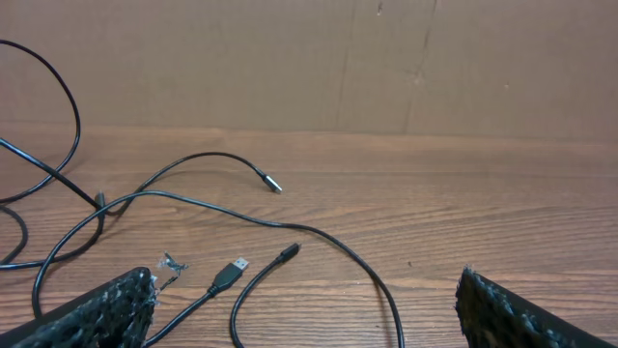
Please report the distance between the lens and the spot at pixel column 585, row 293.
32.1 centimeters
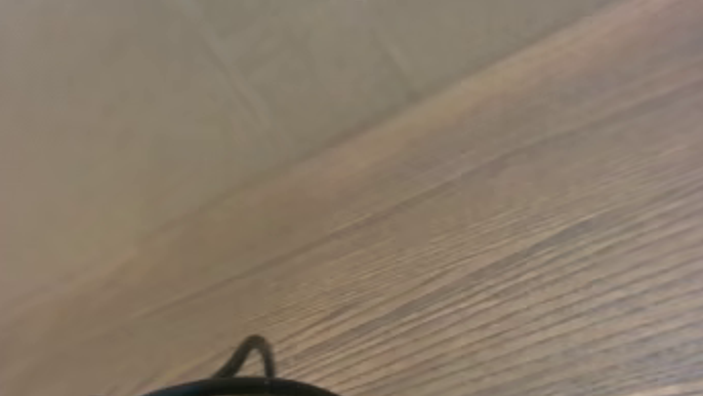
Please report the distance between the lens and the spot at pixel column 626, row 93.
44.7 centimeters
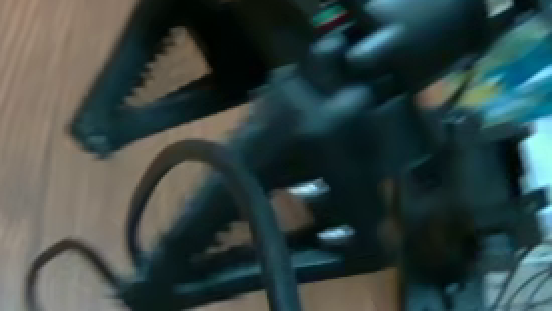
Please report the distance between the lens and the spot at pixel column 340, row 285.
52.7 centimeters
